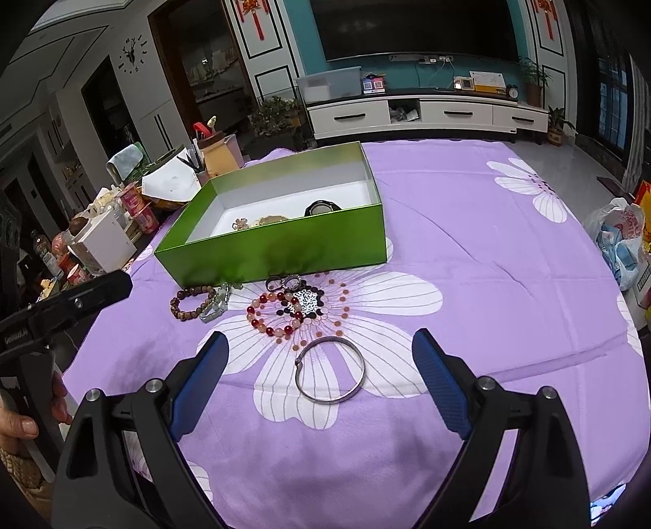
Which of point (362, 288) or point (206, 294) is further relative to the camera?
point (206, 294)

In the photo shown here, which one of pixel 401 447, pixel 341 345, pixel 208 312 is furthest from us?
pixel 208 312

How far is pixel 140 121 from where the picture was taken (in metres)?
2.00

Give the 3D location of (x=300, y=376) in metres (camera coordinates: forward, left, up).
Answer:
(0.195, 0.018, -0.094)

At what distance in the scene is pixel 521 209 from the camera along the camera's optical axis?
10.62 inches

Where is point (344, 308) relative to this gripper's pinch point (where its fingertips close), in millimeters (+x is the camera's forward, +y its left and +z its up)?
(106, -21, -5)

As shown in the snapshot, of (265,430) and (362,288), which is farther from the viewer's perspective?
(362,288)

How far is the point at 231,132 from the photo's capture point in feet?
10.04

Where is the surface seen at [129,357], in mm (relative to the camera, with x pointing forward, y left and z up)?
(242, 254, -123)

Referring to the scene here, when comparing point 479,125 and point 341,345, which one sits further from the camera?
point 479,125

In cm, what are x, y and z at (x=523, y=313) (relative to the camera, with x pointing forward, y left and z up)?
(17.4, -18.9, -4.6)

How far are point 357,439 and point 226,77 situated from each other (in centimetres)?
441.7

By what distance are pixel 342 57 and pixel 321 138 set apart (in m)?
0.74

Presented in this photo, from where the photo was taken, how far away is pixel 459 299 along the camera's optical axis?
208mm

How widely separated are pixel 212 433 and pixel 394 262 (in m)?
0.25

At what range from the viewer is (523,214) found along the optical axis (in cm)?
26.2

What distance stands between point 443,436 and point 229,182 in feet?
1.51

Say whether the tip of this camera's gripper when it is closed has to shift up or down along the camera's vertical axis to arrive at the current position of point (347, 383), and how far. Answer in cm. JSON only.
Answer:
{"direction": "down", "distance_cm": 5.7}

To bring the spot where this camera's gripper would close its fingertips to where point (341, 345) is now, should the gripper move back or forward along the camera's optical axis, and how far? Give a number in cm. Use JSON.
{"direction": "forward", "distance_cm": 7.9}

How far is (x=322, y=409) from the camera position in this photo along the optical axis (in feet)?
0.56

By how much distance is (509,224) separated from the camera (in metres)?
0.26

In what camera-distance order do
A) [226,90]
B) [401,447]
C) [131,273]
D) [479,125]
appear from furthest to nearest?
[226,90] > [479,125] > [131,273] > [401,447]

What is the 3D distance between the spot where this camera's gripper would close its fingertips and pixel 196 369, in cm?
6.9

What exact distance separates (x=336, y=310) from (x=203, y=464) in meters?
0.19

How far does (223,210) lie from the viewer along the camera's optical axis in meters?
0.44

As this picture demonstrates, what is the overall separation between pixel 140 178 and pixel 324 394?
2.509 feet

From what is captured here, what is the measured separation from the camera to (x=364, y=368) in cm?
18.4
